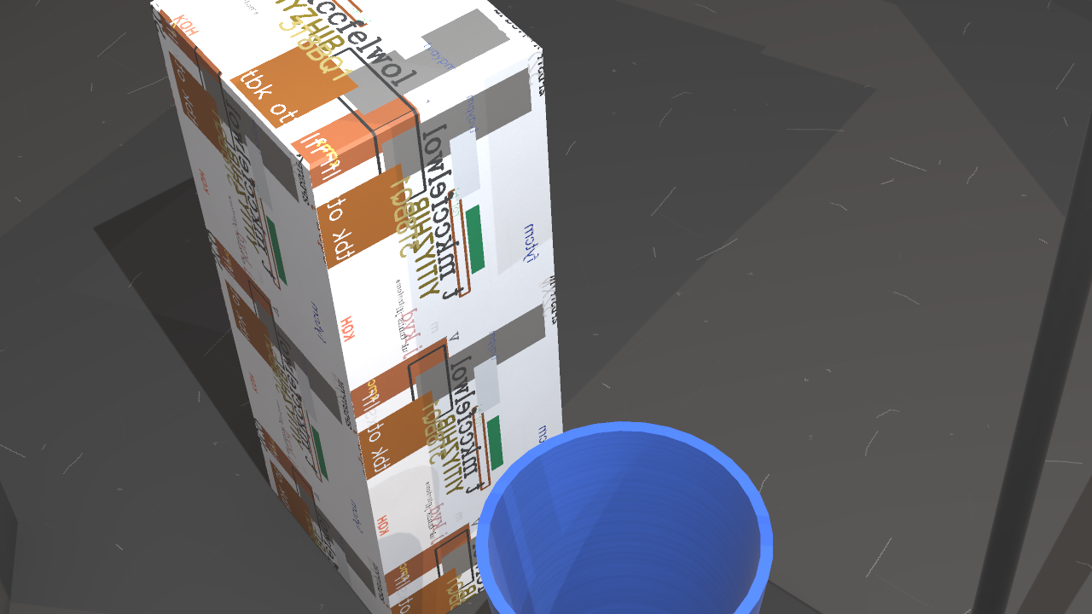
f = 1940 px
Q: Depth check: which is nearer the camera, point column 394, row 444 or point column 217, row 302?
A: Point column 394, row 444.
Q: Work out how far the box near column 378, row 263 is from the camera's viewpoint. Use cm. Round it.
A: 46 centimetres.
Q: how far is the box near column 378, row 263 from point column 322, row 518 in real life
Use cm. Round it.
A: 14 centimetres.
Q: Please determine whether point column 920, row 450 is closer to the camera than point column 1006, row 584. (Y/N)
A: N.
Q: Compute the norm of the vector from point column 522, row 148 to point column 394, row 444. Use cm. Round it.
A: 9 centimetres.
Q: What's the distance from my viewpoint to point column 676, row 500 (cm)? Round it.
A: 51 centimetres.
